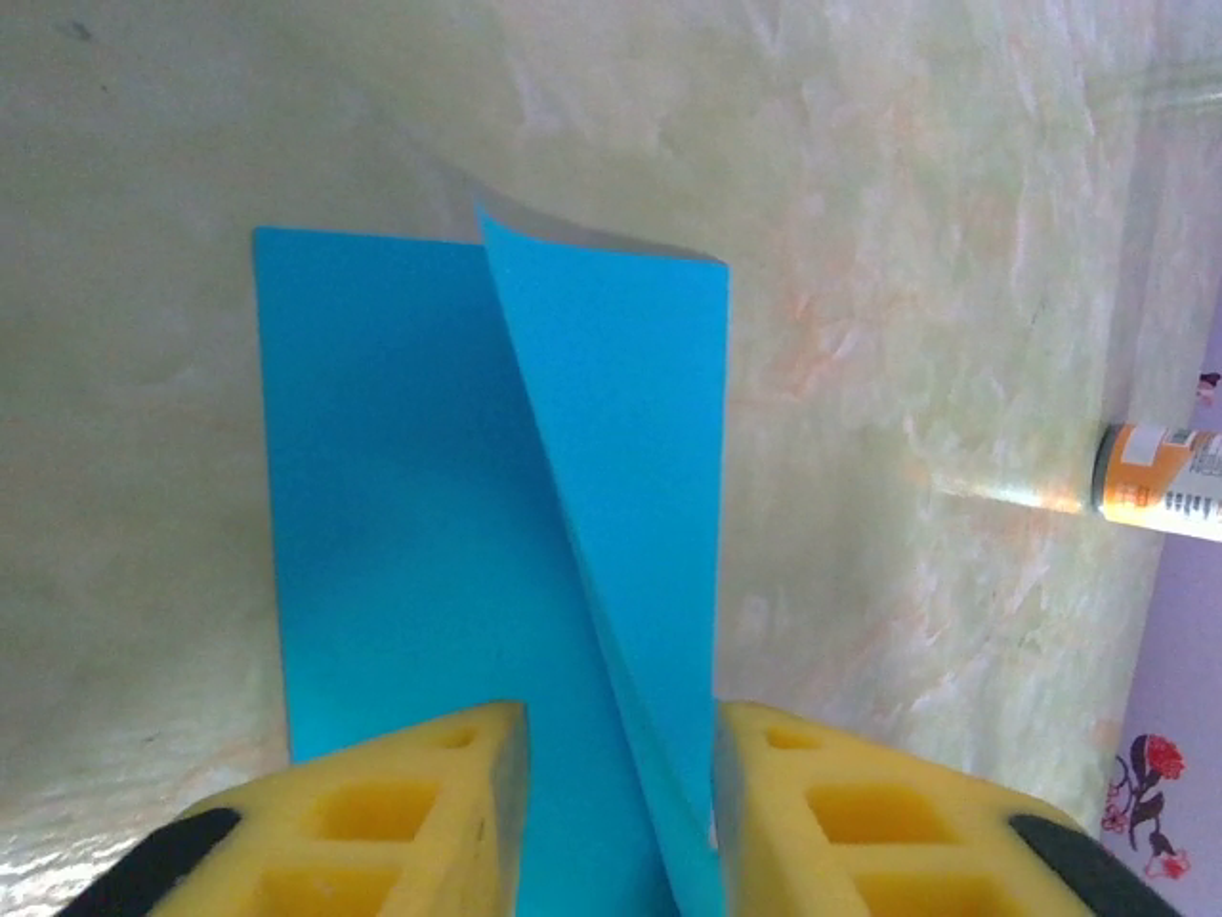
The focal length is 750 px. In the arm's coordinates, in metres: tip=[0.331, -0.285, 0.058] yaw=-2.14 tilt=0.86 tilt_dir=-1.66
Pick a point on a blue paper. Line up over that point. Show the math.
Blue paper: at (403, 533)
Spot straight below the gripper: (447, 611)
Offset right in the image ~ -0.008 m
Offset up in the image ~ 0.014 m
Image right, in the arm's axes = (cos(yaw), sin(yaw)) = (cos(-2.14), sin(-2.14)) = (-0.539, -0.842)
Image up, in the arm's axes = (-sin(yaw), cos(yaw)) = (0.842, -0.539)
Move = offset right * image right + offset up * image up = -0.008 * (-0.539, -0.842) + 0.014 * (0.842, -0.539) = (0.016, -0.001) m
New position = tip + move = (0.331, -0.285) + (0.016, -0.001) = (0.347, -0.286) m
Distance to move = sqrt(0.016**2 + (-0.001)**2) = 0.016 m
Lined up before the move (within 0.02 m)? 0.016 < 0.02, so yes
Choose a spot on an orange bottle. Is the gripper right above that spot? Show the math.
Orange bottle: at (1154, 472)
Spot straight below the gripper: (447, 611)
Offset right in the image ~ 0.385 m
Offset up in the image ~ -0.017 m, ignoring height (the point only appears above the landing spot because of the viewpoint)
Image right, in the arm's axes = (cos(yaw), sin(yaw)) = (cos(-2.14), sin(-2.14)) = (-0.539, -0.842)
Image up, in the arm's axes = (-sin(yaw), cos(yaw)) = (0.842, -0.539)
Move = offset right * image right + offset up * image up = 0.385 * (-0.539, -0.842) + (-0.017) * (0.842, -0.539) = (-0.222, -0.315) m
New position = tip + move = (0.331, -0.285) + (-0.222, -0.315) = (0.109, -0.600) m
Distance to move = sqrt((-0.222)**2 + (-0.315)**2) = 0.385 m
Lined up (within 0.02 m)? 0.385 >= 0.02, so no
